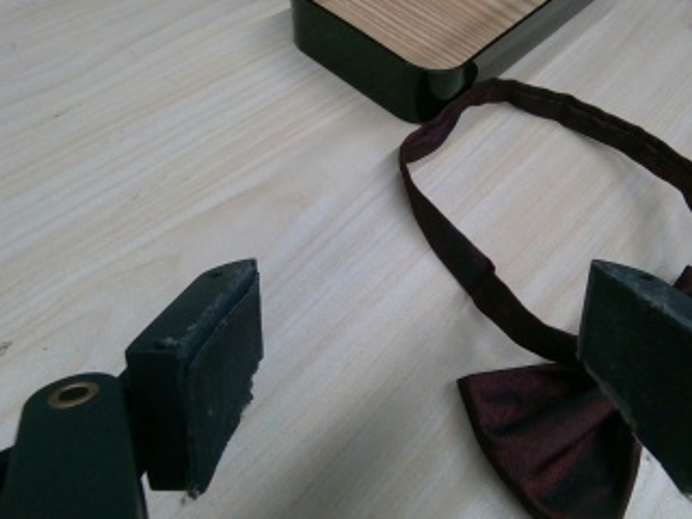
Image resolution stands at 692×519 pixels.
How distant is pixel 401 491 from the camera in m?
0.139

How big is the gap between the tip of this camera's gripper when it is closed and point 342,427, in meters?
0.061

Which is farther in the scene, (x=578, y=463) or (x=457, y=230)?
(x=457, y=230)

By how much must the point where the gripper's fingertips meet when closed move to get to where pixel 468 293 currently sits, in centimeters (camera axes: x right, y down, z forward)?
(2.8, 0.5, 6.1)

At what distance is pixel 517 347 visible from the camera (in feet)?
0.536

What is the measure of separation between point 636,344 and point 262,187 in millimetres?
150

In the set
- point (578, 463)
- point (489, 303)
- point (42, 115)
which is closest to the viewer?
point (578, 463)

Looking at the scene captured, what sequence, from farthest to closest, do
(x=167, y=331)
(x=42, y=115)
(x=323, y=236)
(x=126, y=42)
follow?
(x=126, y=42) > (x=42, y=115) > (x=323, y=236) > (x=167, y=331)

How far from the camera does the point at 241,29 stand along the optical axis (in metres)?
0.245

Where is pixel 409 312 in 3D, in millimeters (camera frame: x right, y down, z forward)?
(23, 19, 169)

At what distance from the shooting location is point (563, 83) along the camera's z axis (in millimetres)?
240

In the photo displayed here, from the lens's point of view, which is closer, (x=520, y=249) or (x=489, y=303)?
(x=489, y=303)

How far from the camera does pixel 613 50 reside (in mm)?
259

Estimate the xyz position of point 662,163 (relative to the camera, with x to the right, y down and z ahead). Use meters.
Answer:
(0.140, -0.042, 0.196)

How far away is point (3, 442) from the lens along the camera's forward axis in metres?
0.143

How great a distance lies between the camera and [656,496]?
140mm

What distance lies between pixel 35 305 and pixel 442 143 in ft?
0.557

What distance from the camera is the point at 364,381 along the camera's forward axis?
15.5 centimetres

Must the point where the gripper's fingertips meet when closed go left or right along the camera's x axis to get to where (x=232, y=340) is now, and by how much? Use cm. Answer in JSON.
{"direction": "left", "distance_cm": 3.8}

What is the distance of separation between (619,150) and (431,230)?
113 mm

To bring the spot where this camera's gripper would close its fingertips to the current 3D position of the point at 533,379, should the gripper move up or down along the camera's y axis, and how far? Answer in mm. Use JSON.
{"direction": "down", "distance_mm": 32}

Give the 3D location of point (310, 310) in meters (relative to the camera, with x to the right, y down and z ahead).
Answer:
(-0.012, 0.018, 0.168)

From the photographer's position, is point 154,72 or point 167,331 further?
point 154,72

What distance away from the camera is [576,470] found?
0.136 metres

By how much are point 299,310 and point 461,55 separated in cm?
15.5

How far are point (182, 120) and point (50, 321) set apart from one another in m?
0.099

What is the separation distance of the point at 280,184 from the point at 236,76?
6.9 centimetres
